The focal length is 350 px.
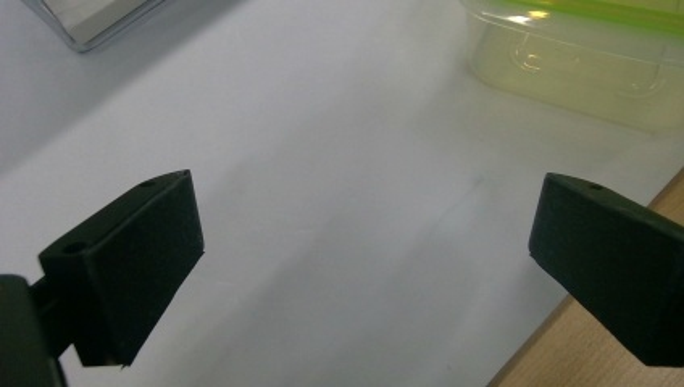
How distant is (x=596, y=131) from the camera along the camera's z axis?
0.132 m

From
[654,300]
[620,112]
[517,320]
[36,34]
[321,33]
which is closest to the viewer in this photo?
[654,300]

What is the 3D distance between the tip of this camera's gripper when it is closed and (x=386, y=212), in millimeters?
19

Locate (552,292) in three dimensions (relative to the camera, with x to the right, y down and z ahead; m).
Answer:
(0.068, 0.032, 0.111)

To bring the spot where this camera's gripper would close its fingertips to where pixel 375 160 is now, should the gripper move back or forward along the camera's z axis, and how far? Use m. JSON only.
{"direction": "forward", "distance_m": 0.028}

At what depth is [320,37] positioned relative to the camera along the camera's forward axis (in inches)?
6.82

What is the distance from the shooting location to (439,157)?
0.448 ft

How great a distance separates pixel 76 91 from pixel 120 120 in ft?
0.130

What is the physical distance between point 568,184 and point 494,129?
64mm

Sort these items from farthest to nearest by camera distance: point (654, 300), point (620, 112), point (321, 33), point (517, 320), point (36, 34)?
point (36, 34), point (321, 33), point (620, 112), point (517, 320), point (654, 300)

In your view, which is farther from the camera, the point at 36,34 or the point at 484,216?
the point at 36,34

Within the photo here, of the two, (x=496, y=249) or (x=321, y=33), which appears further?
(x=321, y=33)

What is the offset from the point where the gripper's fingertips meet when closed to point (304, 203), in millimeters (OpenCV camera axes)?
(-25, -2, 24)

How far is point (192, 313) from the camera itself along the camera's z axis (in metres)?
0.124

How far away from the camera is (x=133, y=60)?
188 millimetres

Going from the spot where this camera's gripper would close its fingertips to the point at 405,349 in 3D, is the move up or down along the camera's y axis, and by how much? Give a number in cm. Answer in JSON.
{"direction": "down", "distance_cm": 4.2}

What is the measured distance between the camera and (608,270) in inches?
2.72

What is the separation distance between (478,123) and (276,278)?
9.9 cm

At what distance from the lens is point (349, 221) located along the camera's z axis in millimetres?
130

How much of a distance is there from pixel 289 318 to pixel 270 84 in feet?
0.348

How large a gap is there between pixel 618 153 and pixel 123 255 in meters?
0.158

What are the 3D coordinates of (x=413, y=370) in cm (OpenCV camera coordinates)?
(2.3, 5.4, 10.6)

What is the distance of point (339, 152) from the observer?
0.472 feet

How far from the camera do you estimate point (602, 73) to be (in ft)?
0.464

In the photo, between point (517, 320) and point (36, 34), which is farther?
point (36, 34)

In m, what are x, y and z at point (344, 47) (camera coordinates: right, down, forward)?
(0.002, -0.070, 0.168)

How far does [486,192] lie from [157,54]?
7.06 inches
